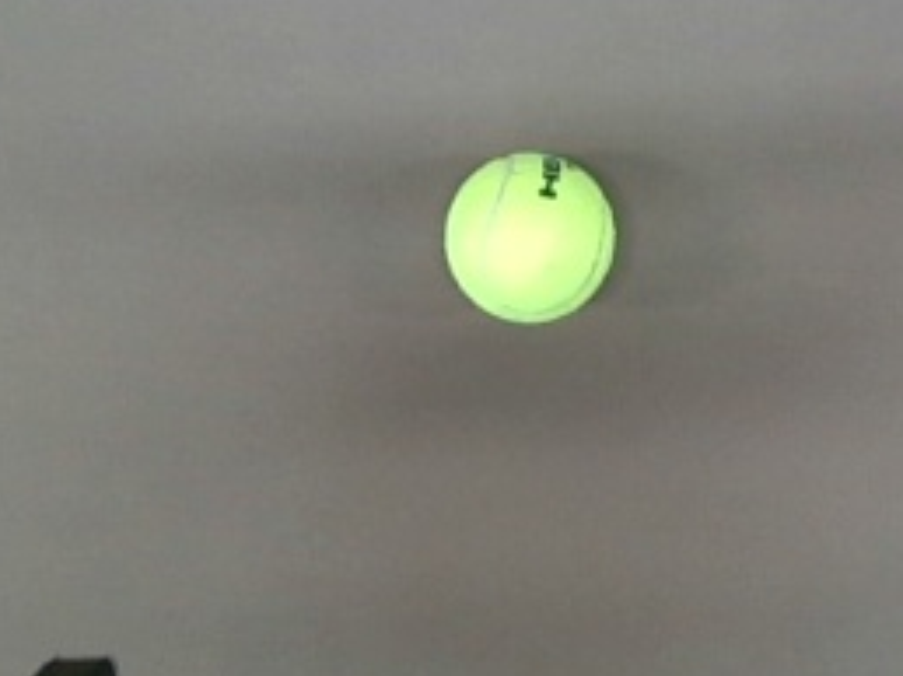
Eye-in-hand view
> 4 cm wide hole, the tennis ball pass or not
No.
